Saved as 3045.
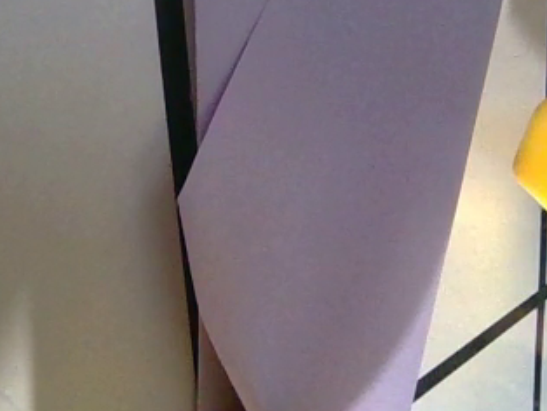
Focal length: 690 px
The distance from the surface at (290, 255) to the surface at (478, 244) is 2 inches.
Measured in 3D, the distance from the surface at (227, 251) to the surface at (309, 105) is 1 inch.
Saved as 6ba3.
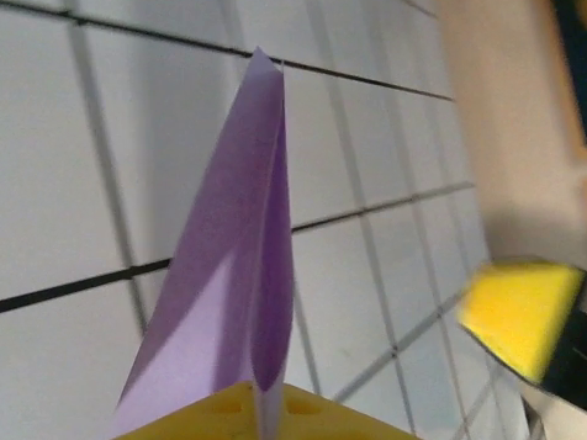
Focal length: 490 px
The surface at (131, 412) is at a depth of 7 inches.
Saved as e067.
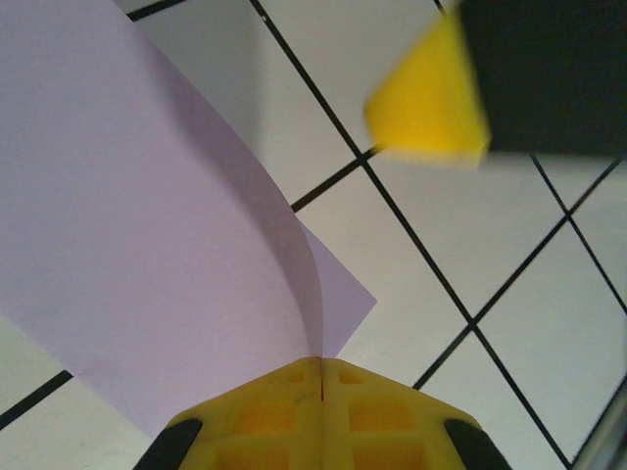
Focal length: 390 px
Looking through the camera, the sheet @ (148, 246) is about 6 inches away.
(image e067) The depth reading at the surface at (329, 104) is 7 inches.
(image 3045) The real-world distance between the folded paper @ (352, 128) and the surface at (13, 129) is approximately 2 inches.
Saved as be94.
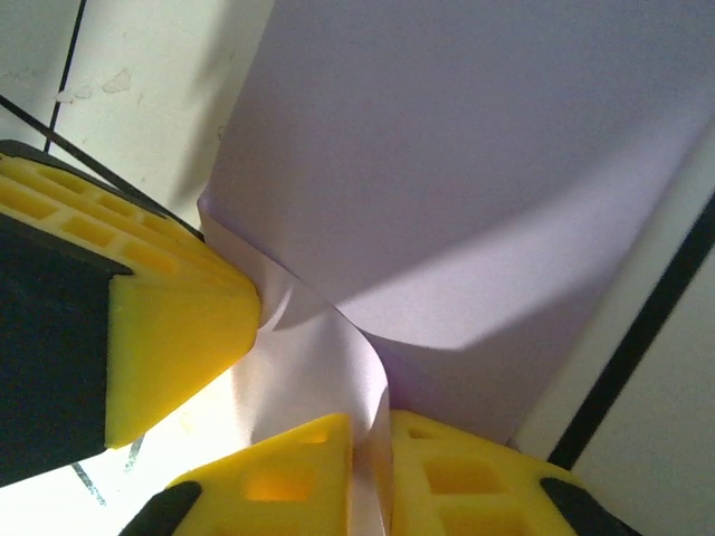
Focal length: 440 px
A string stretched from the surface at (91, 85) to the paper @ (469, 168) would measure 6 inches.
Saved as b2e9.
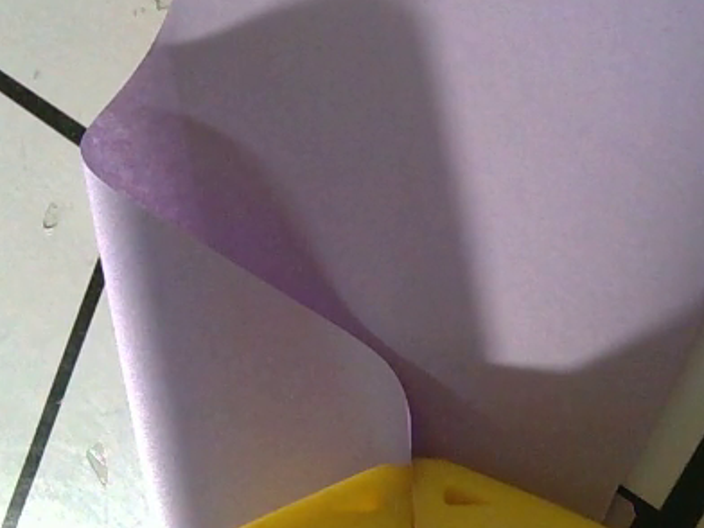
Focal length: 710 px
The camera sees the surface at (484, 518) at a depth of 3 inches.
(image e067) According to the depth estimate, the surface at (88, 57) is 6 inches from the camera.
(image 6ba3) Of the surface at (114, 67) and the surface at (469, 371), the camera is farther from the surface at (469, 371).
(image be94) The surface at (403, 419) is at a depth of 3 inches.
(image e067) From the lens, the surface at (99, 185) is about 6 inches away.
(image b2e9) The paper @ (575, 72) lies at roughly 3 inches from the camera.
